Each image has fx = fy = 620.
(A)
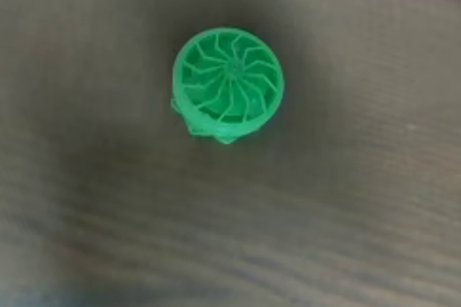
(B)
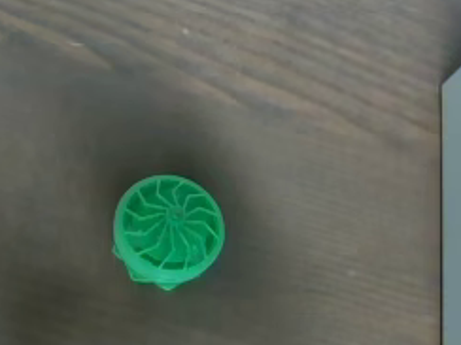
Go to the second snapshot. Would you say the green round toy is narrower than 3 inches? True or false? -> True
